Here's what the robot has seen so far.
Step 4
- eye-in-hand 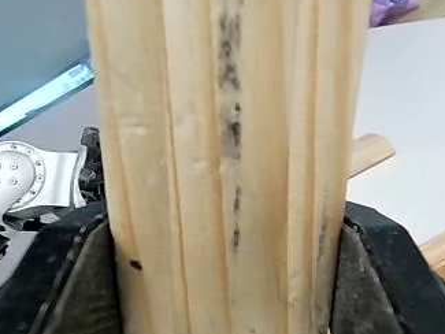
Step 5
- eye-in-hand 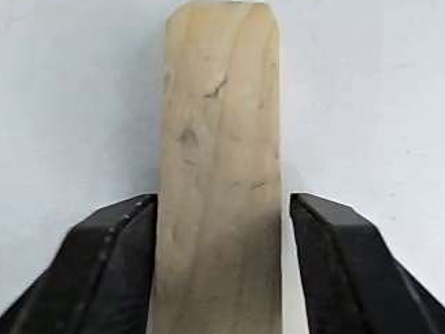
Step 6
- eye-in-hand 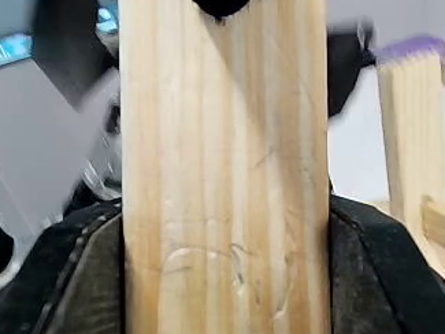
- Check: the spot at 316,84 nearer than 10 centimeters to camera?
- Yes.
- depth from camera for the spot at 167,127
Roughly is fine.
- 8 centimeters.
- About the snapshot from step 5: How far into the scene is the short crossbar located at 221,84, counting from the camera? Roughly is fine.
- 9 centimeters.
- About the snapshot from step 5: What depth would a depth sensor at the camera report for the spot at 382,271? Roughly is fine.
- 6 centimeters.
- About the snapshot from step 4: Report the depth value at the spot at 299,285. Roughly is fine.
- 8 centimeters.
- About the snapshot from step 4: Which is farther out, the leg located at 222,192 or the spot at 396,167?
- The spot at 396,167.
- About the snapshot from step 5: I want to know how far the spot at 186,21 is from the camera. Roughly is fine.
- 10 centimeters.
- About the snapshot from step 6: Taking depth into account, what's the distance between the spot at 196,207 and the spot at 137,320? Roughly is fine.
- 3 centimeters.
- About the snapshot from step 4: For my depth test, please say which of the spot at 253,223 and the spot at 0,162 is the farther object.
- The spot at 0,162.
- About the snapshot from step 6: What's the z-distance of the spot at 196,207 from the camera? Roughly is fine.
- 8 centimeters.
